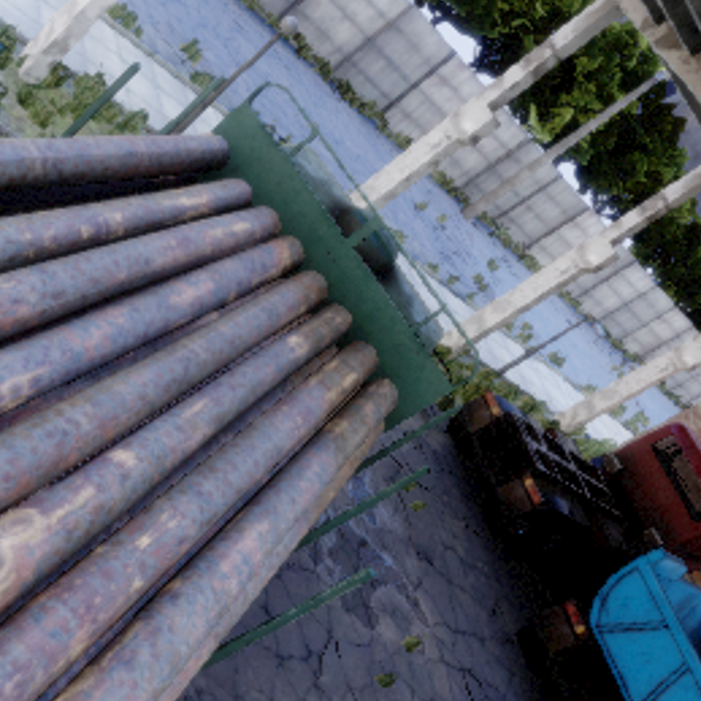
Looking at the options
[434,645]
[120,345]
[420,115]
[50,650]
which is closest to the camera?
[50,650]

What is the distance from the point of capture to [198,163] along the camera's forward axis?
741 cm

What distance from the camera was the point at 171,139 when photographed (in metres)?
6.98

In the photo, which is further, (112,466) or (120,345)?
(120,345)

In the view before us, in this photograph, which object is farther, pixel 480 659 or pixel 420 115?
pixel 420 115

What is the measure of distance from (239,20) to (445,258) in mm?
10123

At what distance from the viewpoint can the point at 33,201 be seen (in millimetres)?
5593

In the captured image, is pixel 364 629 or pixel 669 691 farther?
pixel 669 691

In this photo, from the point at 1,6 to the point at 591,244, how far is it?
1411cm

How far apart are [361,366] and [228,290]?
160cm

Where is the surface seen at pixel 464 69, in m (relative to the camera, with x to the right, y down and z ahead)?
(4.02, -10.49, 32.84)

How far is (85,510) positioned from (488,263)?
103ft

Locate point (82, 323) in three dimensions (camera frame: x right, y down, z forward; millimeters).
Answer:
(-1531, -155, 4741)

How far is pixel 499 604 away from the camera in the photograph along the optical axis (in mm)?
16855

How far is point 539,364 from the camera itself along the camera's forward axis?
3202 cm

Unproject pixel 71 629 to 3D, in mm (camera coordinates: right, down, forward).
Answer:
(-1185, 1170, 3536)

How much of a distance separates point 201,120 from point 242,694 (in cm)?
1269

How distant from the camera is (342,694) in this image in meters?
11.1

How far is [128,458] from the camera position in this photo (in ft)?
14.4

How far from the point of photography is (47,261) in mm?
4909

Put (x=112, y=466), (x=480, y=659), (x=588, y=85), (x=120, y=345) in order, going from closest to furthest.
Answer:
(x=112, y=466), (x=120, y=345), (x=480, y=659), (x=588, y=85)

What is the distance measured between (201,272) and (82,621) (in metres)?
3.14

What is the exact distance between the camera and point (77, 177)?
5.65m
